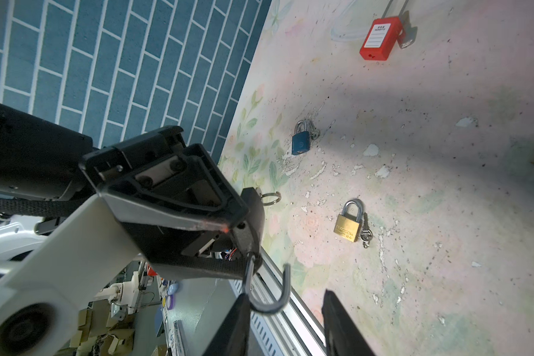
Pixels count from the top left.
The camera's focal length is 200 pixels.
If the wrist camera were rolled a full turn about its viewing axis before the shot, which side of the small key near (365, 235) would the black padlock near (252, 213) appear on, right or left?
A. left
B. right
A
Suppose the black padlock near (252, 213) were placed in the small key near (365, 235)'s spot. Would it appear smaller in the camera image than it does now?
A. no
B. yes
B
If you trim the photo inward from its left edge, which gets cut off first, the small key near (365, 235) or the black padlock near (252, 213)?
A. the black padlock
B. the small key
A
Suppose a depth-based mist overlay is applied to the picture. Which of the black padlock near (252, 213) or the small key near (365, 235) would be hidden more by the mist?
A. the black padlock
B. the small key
B
